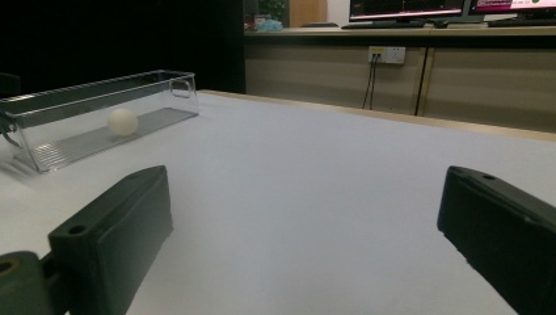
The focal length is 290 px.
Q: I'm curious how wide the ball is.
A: about 4.0 centimetres
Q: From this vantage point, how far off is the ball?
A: about 39.5 centimetres
